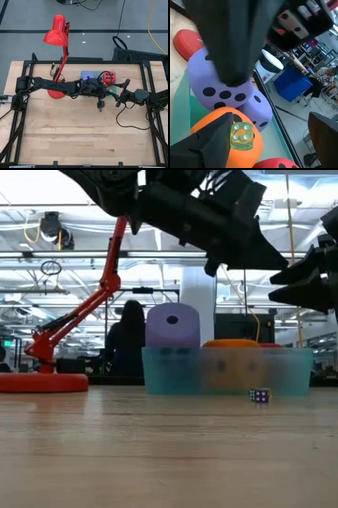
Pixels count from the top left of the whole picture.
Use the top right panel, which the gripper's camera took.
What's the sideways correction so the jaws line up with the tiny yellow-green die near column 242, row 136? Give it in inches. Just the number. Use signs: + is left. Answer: 0.7
